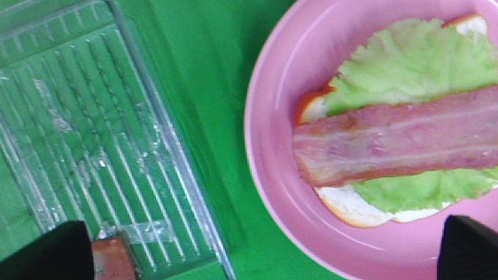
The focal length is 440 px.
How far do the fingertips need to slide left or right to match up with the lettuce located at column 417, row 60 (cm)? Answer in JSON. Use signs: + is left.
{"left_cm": -9.3}
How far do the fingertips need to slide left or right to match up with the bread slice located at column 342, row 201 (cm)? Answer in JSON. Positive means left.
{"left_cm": -5.1}
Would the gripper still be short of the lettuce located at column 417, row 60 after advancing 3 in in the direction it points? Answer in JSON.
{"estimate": true}
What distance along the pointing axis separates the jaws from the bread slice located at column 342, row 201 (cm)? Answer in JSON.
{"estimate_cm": 14.2}
